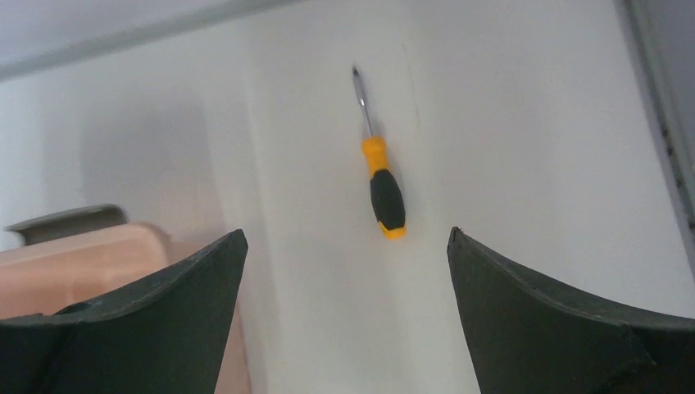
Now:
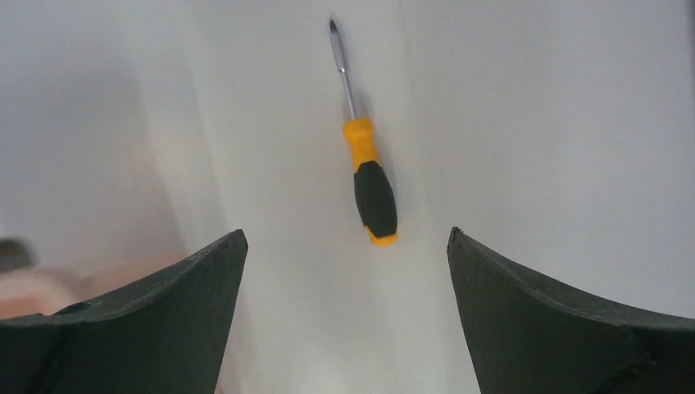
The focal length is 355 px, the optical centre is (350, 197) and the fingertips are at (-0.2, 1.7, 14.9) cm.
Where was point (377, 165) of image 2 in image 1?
[388, 173]
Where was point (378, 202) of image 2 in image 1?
[389, 200]
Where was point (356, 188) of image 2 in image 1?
[372, 191]
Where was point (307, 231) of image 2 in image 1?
[330, 228]
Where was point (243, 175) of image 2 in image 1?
[280, 182]
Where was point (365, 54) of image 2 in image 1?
[380, 91]
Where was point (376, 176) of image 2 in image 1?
[388, 182]
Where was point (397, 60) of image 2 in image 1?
[405, 95]
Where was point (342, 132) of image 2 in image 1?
[361, 148]
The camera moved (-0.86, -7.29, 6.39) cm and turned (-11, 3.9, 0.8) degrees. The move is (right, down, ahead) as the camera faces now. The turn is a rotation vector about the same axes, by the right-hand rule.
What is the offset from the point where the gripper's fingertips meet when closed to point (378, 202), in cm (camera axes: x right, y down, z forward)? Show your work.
In image 1: (389, 200)
Lens distortion: small
Corrected for the turn = (389, 200) rotated by (11, -3.9, -0.8) degrees = (365, 131)
Parallax in y = 131 - 202 = -71 px
Pixels from centre = 131 - 197 = -66 px
Depth = (focal length × move down - pixels from centre × move ahead) / parallax = (355 × (-7.29) - (-66) × 6.39) / (-71) = (-2587.95 - (-421.74)) / (-71) = -2166.21 / (-71) = 30.5 cm
Right of the camera = (x - centre x) × depth / focal length = (378 - 350) × 30.5 / 355 = 2.4 cm
Down from the camera = (y - centre y) × depth / focal length = (202 - 197) × 30.5 / 355 = 0.4 cm
Offset = (right, down, depth) - fingertips = (2.4, 0.4, 30.5) - (-0.2, 1.7, 14.9) = (2.6, -1.3, 15.6) cm
Between the fingers? no
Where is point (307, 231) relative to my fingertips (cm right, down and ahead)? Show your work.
In image 1: (330, 228)
Lens distortion: small
Corrected for the turn = (330, 228) rotated by (11, -3.9, -0.8) degrees = (305, 160)
Parallax in y = 160 - 231 = -71 px
Pixels from centre = 160 - 197 = -37 px
Depth = (focal length × move down - pixels from centre × move ahead) / parallax = (355 × (-7.29) - (-37) × 6.39) / (-71) = (-2587.95 - (-236.43)) / (-71) = -2351.52 / (-71) = 33.1 cm
Right of the camera = (x - centre x) × depth / focal length = (307 - 350) × 33.1 / 355 = -4.0 cm
Down from the camera = (y - centre y) × depth / focal length = (231 - 197) × 33.1 / 355 = 3.2 cm
Offset = (right, down, depth) - fingertips = (-4.0, 3.2, 33.1) - (-0.2, 1.7, 14.9) = (-3.8, 1.5, 18.2) cm
Between the fingers? no
